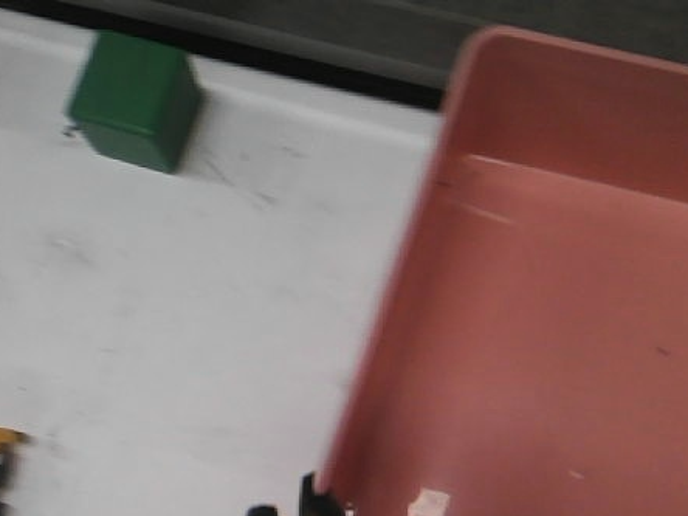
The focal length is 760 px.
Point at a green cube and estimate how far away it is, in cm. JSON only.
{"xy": [137, 96], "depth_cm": 37.5}
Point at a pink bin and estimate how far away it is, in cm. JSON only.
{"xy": [557, 457], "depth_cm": 37.1}
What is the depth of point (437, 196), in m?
0.395
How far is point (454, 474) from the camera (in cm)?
37.4
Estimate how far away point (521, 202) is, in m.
0.392
